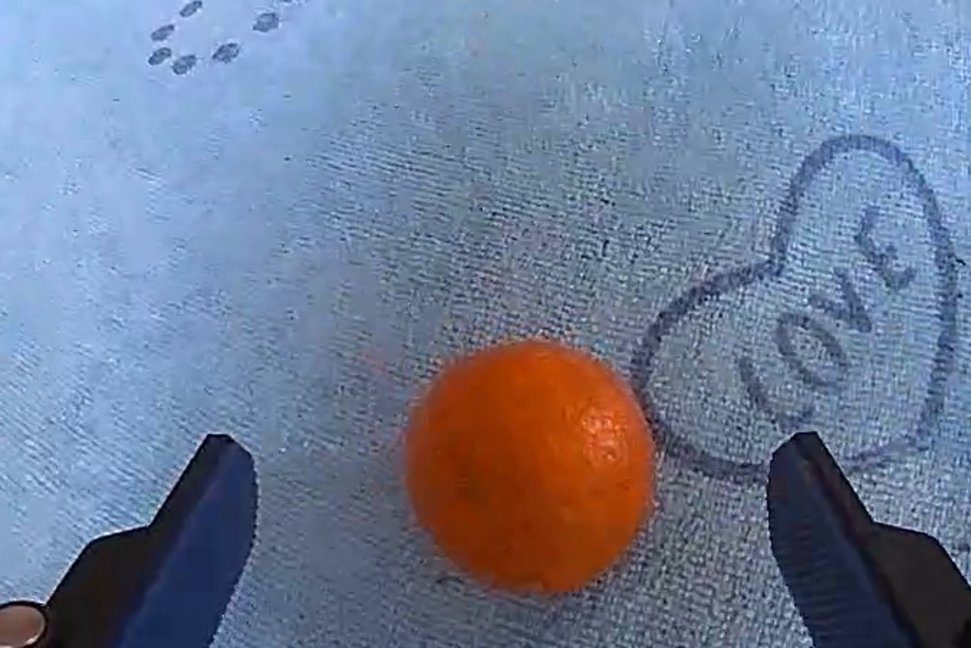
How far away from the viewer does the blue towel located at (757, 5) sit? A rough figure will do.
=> 209 millimeters.
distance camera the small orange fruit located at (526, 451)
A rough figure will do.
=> 121 millimeters.
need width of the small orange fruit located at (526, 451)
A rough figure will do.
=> 37 millimeters.
